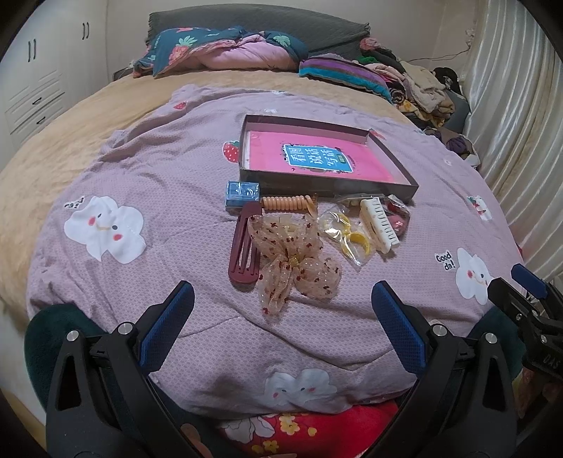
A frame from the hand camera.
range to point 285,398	17.6cm
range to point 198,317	18.4cm
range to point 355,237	26.7cm
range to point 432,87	125.0cm
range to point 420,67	136.8cm
